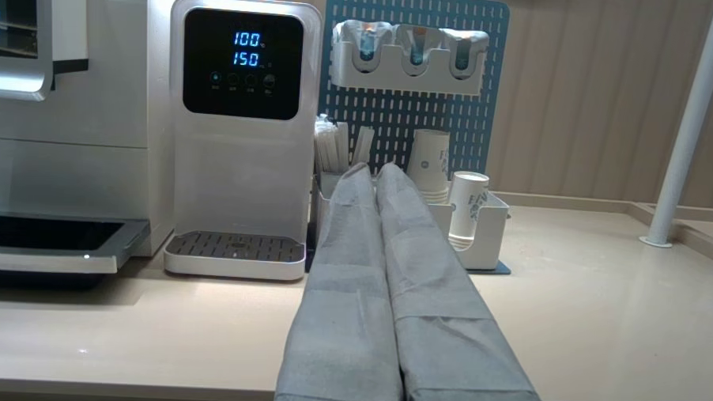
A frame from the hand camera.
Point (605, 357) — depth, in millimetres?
About 595 millimetres.

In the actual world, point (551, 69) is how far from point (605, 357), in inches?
About 27.8 inches.

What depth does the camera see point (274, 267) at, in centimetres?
Its depth is about 67.9 centimetres.

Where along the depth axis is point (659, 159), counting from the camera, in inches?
Its depth is about 47.3 inches.

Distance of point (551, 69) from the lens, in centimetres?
Its depth is about 111.9 centimetres.

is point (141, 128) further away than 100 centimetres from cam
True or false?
False

